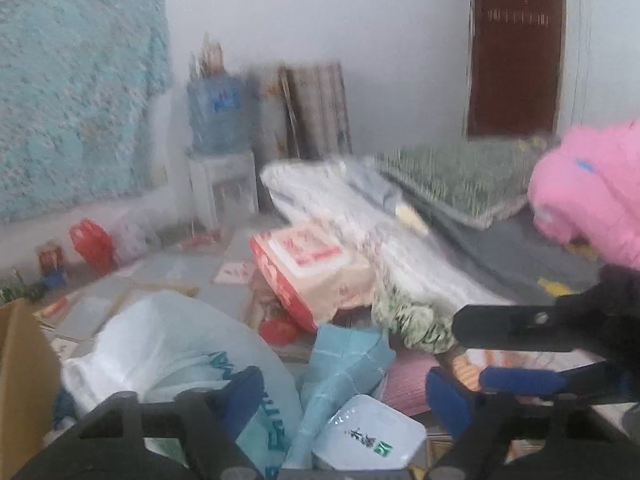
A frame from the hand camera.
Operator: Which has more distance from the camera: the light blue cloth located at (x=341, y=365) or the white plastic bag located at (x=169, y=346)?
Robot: The light blue cloth.
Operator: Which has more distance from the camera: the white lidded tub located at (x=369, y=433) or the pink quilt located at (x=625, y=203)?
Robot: The pink quilt.
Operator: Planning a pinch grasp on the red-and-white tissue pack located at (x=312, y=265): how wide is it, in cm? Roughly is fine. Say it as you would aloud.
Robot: Eleven centimetres.
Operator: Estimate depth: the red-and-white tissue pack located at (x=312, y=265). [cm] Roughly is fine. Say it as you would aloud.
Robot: Forty centimetres.
